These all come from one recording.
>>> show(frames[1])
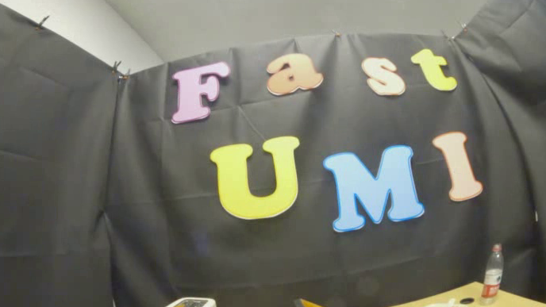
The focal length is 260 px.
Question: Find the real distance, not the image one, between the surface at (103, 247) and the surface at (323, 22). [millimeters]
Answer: 2851

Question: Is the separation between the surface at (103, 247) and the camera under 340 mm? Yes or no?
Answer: no

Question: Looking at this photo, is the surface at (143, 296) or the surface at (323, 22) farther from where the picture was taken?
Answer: surface at (323, 22)

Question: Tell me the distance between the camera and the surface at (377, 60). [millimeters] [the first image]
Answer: 1154

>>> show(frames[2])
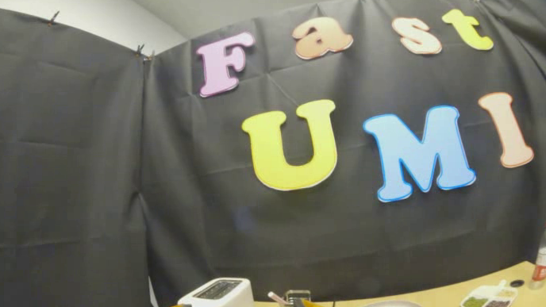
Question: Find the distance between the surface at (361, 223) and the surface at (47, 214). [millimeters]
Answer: 1097

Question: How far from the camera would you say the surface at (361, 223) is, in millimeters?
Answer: 803

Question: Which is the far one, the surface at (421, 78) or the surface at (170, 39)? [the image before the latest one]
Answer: surface at (170, 39)

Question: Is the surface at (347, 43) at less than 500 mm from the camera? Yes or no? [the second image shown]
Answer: no

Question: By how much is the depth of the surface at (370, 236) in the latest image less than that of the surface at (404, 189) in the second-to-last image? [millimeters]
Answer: 136

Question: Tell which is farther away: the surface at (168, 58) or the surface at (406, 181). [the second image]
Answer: surface at (168, 58)

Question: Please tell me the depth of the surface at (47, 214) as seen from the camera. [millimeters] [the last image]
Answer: 593

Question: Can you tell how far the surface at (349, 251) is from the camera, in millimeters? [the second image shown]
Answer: 790

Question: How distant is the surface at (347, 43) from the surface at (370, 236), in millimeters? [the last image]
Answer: 873

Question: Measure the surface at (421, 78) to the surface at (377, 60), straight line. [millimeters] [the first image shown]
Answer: 253

